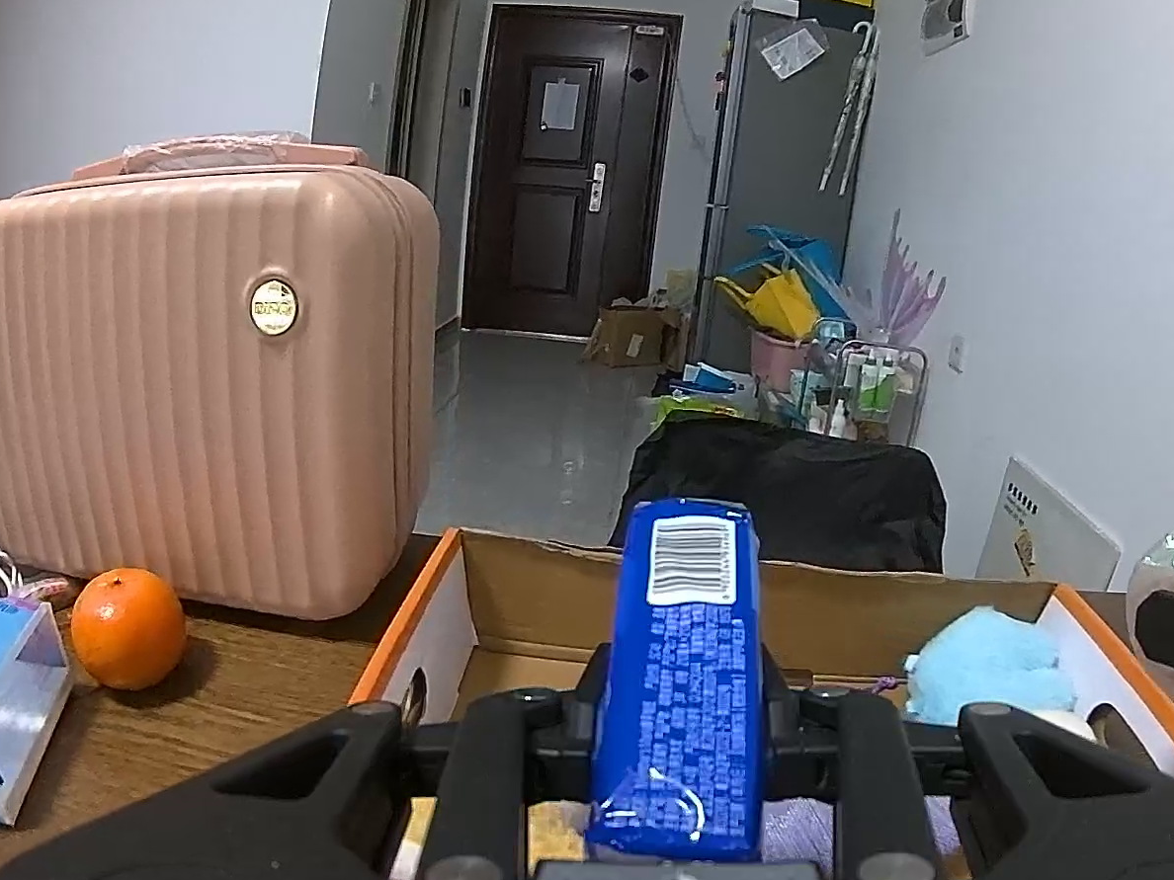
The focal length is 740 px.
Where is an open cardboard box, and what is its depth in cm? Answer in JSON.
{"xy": [530, 580], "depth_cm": 35.9}
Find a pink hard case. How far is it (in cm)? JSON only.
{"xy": [184, 392], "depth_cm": 29.6}
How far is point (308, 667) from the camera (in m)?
0.334
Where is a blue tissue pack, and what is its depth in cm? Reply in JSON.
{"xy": [683, 679], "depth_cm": 11.1}
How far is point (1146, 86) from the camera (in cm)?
93.4
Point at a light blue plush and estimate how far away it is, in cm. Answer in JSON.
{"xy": [989, 664], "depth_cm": 33.0}
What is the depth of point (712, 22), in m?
3.913
